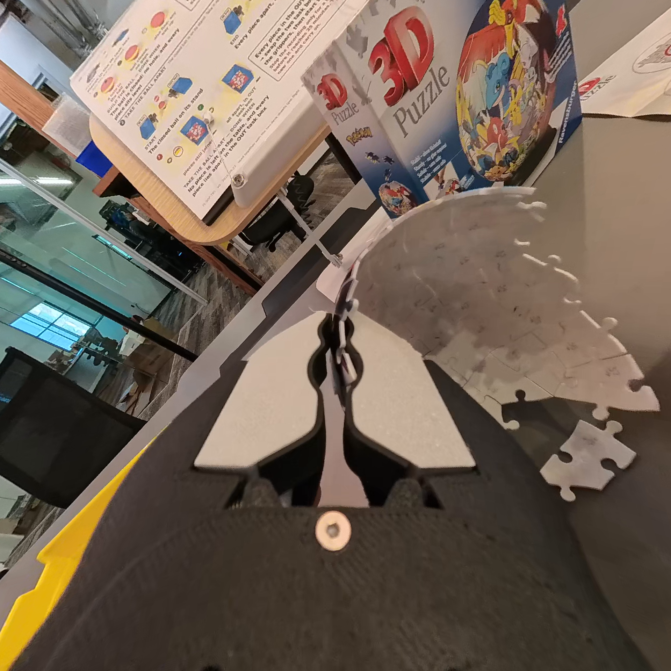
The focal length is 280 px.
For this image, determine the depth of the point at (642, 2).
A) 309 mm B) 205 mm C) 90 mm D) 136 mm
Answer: A
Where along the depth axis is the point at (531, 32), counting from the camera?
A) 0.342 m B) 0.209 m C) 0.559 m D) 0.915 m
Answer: B
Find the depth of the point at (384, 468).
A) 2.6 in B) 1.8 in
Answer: A
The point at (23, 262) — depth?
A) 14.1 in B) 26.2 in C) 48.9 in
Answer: C
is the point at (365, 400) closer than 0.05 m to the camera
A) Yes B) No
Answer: B
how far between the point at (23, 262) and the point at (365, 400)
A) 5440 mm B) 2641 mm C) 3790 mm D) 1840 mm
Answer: D
